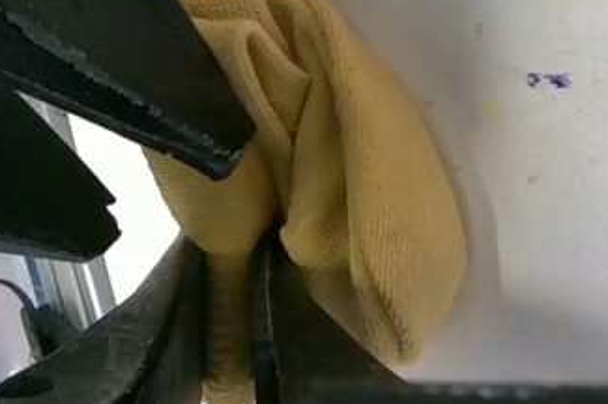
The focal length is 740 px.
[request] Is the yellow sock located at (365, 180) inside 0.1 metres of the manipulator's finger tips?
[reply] Yes
